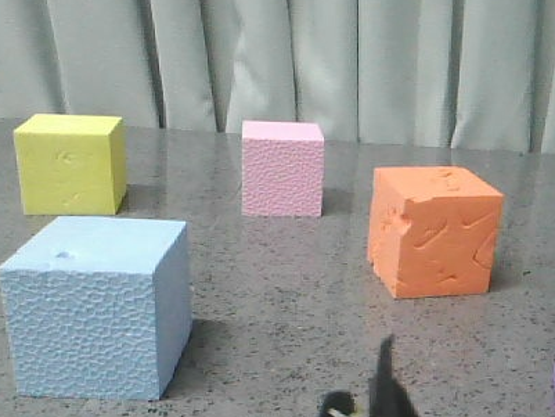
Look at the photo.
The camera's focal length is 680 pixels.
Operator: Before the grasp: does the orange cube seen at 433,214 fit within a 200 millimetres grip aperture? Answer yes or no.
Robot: yes
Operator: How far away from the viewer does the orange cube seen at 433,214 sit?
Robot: Approximately 377 millimetres.
